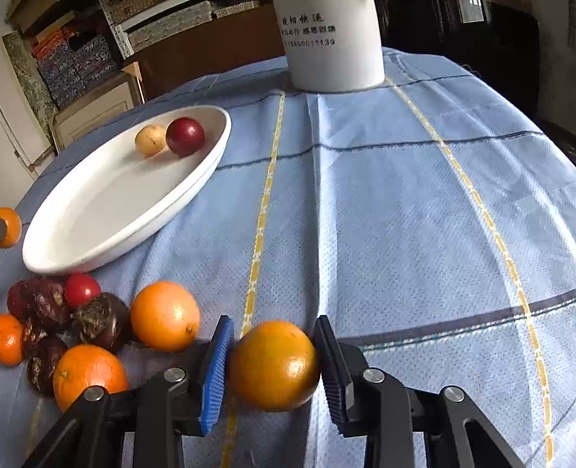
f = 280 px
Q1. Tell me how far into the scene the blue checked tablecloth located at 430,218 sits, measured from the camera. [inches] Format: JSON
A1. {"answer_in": 6.3}

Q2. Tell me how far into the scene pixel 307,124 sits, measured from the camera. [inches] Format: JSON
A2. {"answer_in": 10.7}

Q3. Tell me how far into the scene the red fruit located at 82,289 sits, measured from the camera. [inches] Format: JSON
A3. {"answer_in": 5.9}

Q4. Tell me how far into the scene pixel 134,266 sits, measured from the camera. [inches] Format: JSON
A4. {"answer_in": 7.2}

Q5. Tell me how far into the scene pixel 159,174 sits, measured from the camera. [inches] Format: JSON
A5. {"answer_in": 10.0}

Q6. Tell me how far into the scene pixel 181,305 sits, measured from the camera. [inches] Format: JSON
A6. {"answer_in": 4.9}

